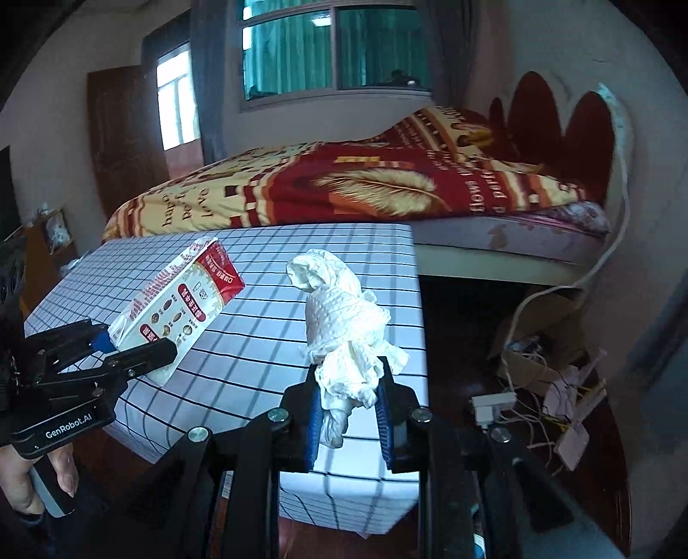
Question: Please determine how far apart the checked desk located at column 258, row 344 and the crumpled tissue wad located at column 344, row 318 are.
[A] 0.247 meters [B] 0.376 meters
Answer: [A] 0.247 meters

Question: Please give distance of the spot at pixel column 444, row 127 from the spot at pixel column 185, row 139.
[A] 4.410 meters [B] 2.579 meters
Answer: [B] 2.579 meters

Question: Which of the two, the spot at pixel column 318, row 182 or the checked desk located at column 258, row 344, is further from the camera?
[A] the checked desk located at column 258, row 344 [B] the spot at pixel column 318, row 182
Answer: [B] the spot at pixel column 318, row 182

Question: Estimate how far the spot at pixel column 318, row 182 lies from the spot at pixel column 343, row 136 in the physical scene.
[A] 1.455 meters [B] 0.339 meters [C] 0.702 meters [D] 3.016 meters
Answer: [A] 1.455 meters

Question: Calculate the distance from the spot at pixel column 212, row 175 to the spot at pixel column 438, row 322.
[A] 0.399 meters [B] 1.813 meters [C] 0.660 meters [D] 1.094 meters
Answer: [D] 1.094 meters

Question: Camera-wise, the crumpled tissue wad located at column 344, row 318 or the spot at pixel column 343, row 136, which is closer?
[A] the spot at pixel column 343, row 136 [B] the crumpled tissue wad located at column 344, row 318
Answer: [B] the crumpled tissue wad located at column 344, row 318

Question: Looking at this photo, what's the depth of the spot at pixel column 185, row 139?
[A] 9.053 meters [B] 4.324 meters [C] 0.987 meters [D] 2.066 meters
Answer: [D] 2.066 meters

Question: Looking at this photo, what's the depth of the spot at pixel column 438, row 322?
[A] 0.951 meters [B] 0.449 meters
Answer: [A] 0.951 meters

